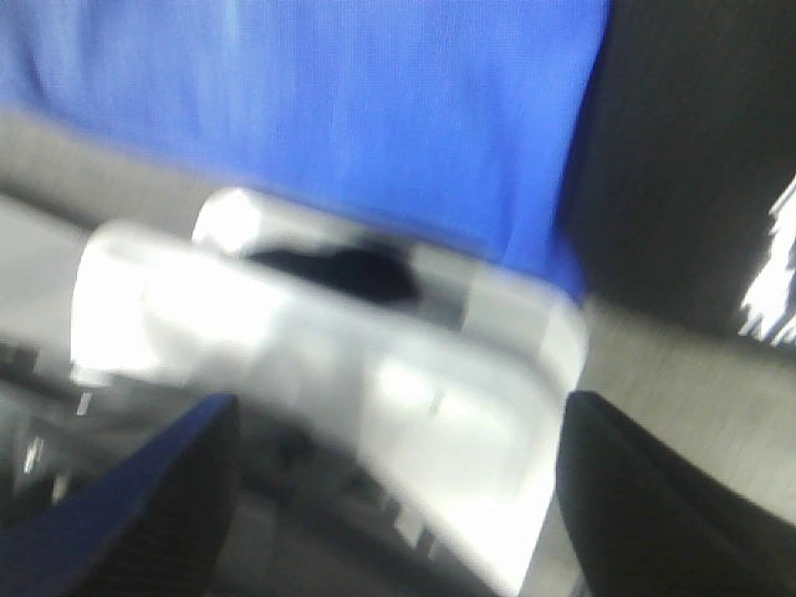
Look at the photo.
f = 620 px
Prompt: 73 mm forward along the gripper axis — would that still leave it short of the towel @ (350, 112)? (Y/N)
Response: Y

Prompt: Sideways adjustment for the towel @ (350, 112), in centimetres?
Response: left by 1.7 cm

